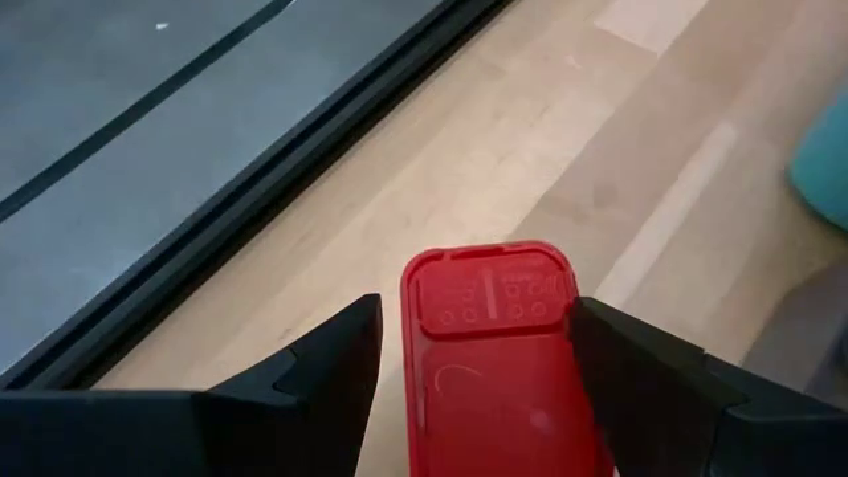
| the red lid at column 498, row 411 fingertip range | 0.9 inches. |
